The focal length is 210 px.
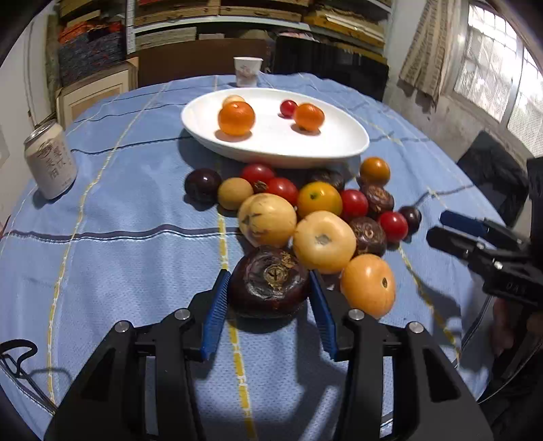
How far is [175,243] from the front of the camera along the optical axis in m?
0.147

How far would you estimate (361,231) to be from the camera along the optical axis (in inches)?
5.87

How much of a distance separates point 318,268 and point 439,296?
0.432 ft

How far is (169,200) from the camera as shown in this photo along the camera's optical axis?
175 mm

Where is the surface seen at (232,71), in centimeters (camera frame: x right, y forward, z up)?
(-22.8, 105.8, 97.3)

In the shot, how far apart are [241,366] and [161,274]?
0.268 ft

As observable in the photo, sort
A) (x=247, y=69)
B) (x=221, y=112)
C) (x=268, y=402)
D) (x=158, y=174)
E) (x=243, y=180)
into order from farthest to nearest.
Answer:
(x=247, y=69) > (x=221, y=112) > (x=158, y=174) > (x=243, y=180) > (x=268, y=402)

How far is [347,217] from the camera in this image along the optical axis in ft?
0.557

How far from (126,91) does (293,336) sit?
1.433m

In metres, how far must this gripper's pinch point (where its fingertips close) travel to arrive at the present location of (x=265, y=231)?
0.030

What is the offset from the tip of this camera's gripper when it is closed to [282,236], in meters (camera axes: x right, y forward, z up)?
(0.009, 0.006, 0.026)

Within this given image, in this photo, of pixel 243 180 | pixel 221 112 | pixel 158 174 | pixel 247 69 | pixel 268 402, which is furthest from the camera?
pixel 247 69

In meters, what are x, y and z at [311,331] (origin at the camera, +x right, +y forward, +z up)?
(0.027, 0.117, -0.068)

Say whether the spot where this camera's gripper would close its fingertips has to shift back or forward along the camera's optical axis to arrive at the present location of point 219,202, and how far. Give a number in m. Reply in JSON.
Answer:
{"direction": "forward", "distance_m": 0.039}

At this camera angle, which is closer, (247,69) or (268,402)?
(268,402)

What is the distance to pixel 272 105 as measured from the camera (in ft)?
1.084

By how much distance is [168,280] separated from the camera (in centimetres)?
12.8

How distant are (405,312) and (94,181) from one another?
1.122 ft

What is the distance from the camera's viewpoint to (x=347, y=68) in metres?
1.131

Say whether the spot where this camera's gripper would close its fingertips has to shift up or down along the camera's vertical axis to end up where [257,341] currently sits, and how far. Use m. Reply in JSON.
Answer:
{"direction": "down", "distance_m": 0.035}

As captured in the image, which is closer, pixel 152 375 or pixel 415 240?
pixel 152 375

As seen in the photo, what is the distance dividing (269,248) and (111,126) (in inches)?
15.39

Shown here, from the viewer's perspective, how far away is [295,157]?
0.175m

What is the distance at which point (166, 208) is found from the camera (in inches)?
6.61

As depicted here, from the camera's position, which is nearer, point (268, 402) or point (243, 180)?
point (268, 402)

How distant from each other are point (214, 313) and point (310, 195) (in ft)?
0.353

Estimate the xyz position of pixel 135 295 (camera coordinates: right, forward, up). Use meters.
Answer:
(-0.090, 0.115, -0.049)
